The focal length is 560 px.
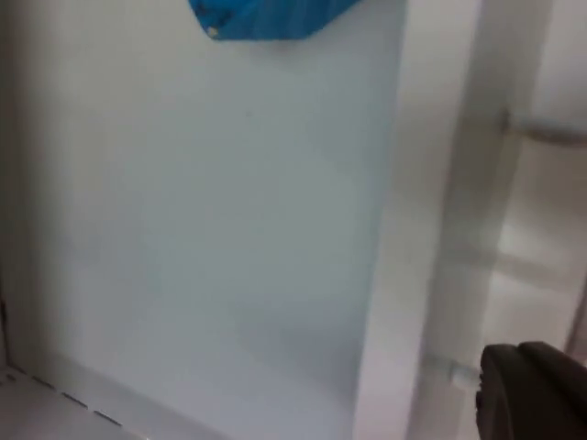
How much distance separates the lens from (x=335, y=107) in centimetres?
18.1

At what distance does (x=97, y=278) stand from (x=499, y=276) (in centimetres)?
19.3

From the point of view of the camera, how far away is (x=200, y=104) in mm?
220

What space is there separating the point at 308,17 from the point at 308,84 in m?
0.026

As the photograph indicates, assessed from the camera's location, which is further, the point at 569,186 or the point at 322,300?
the point at 322,300

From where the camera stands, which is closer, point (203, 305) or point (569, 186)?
point (569, 186)

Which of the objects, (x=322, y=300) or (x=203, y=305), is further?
(x=203, y=305)

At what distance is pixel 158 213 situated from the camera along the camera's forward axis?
24.9 centimetres

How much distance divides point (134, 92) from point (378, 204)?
4.70 inches

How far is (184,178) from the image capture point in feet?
0.773

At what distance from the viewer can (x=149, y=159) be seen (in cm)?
24.3

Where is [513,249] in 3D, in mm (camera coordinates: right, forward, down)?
(60, 156, 5)

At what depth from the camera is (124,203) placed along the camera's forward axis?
0.254 m

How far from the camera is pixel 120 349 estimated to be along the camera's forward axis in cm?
27.9

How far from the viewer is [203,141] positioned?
0.737ft

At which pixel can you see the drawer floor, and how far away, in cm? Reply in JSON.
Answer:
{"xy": [212, 212], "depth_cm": 23.2}

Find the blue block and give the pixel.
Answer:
(266, 16)

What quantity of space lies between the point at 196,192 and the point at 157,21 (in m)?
0.068

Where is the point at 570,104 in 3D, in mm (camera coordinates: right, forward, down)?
(67, 138, -31)
